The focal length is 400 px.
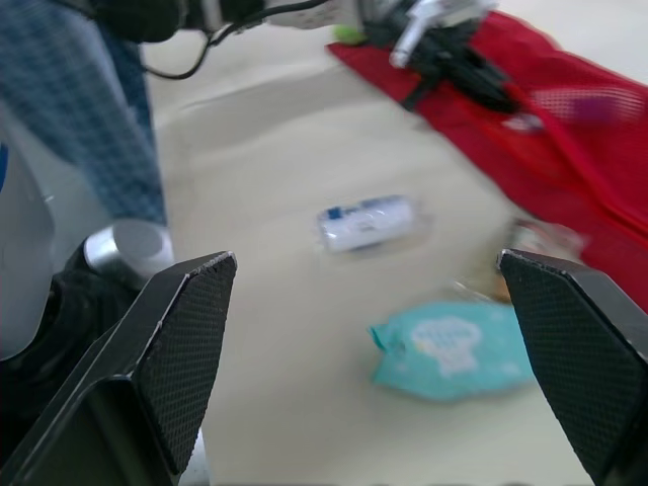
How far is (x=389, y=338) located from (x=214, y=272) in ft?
0.533

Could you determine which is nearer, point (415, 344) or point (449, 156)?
point (415, 344)

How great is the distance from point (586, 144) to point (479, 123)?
0.279 feet

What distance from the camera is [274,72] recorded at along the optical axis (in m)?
0.425

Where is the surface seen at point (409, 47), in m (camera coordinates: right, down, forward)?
(0.072, -0.169, 0.337)

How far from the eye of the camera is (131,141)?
851 mm

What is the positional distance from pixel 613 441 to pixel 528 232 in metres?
0.236

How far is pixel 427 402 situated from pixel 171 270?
0.611ft

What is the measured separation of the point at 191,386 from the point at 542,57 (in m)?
0.428

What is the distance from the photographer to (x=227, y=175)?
0.347 m

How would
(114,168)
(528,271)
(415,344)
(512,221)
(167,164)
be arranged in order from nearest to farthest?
(528,271), (415,344), (512,221), (167,164), (114,168)

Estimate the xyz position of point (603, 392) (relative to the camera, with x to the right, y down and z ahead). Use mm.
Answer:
(46, 24, 64)

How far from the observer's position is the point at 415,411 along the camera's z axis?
0.218 m

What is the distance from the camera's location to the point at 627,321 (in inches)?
2.48

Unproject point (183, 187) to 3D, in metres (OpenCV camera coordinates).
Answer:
(-0.123, -0.049, 0.344)

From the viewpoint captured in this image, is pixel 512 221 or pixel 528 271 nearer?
pixel 528 271

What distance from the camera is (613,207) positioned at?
0.270m

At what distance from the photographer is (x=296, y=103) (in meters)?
0.392

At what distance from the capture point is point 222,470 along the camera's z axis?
0.214 m

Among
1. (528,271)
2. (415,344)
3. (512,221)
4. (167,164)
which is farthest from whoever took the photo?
(167,164)

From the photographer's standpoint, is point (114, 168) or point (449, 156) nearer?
point (449, 156)

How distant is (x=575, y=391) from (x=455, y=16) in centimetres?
33.8

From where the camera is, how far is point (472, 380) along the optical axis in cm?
21.9
